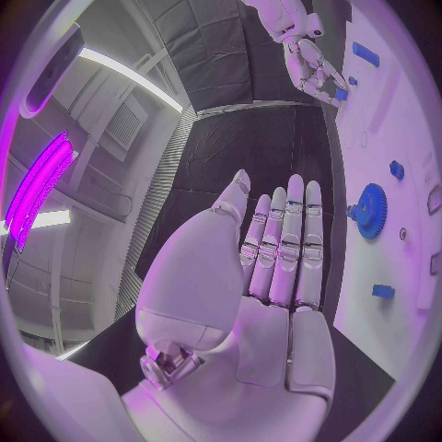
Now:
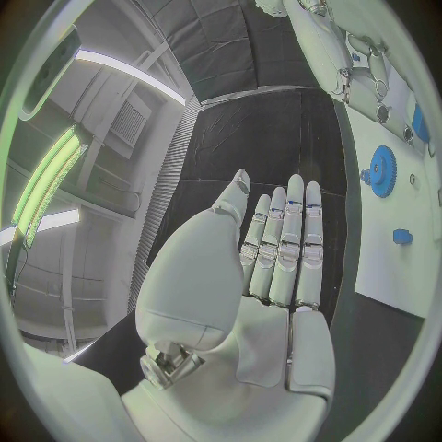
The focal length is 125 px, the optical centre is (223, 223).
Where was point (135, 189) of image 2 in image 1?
[127, 193]
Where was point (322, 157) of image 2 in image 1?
[313, 174]
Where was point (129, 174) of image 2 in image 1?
[122, 177]
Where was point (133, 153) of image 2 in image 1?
[128, 156]
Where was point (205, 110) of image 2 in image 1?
[201, 119]
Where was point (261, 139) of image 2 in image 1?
[254, 154]
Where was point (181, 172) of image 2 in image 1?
[174, 181]
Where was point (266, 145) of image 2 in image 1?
[258, 159]
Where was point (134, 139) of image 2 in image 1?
[129, 142]
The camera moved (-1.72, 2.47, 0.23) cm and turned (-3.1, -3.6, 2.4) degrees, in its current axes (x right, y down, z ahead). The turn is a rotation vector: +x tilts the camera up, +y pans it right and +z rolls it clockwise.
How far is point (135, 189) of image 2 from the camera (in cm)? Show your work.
In image 1: (127, 193)
Lens distortion: too large to triangulate
Depth by eye ~ 143.0 cm
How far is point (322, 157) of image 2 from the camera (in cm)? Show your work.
In image 1: (313, 174)
Lens distortion: too large to triangulate
Depth by eye ~ 54.2 cm
